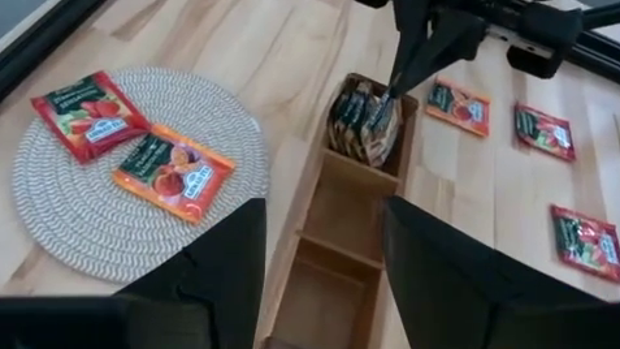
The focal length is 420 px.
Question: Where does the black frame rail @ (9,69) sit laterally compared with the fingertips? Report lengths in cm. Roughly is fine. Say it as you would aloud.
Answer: Twenty-five centimetres to the left

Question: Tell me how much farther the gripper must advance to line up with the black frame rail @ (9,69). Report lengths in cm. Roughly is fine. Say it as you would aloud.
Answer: Twenty-five centimetres

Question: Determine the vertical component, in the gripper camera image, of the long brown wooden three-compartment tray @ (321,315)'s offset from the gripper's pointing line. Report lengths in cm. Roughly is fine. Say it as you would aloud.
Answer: Seventeen centimetres down

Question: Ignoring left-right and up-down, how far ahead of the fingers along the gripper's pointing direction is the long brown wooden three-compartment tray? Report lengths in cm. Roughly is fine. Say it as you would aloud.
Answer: Fifteen centimetres

